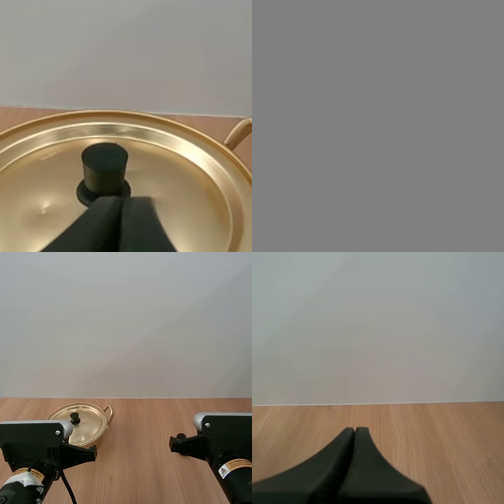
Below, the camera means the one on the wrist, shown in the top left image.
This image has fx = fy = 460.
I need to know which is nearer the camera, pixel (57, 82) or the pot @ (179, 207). It's the pot @ (179, 207).
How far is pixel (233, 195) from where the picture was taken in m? 0.254 metres from the camera.
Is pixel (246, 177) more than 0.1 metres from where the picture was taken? yes
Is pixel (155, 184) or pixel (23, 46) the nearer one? Pixel (155, 184) is nearer the lens.
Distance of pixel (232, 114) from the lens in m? Its depth is about 0.454 metres.
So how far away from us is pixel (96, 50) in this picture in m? Pixel (96, 50) sits about 0.418 metres away.
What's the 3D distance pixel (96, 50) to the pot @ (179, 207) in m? It comes to 0.216 metres.
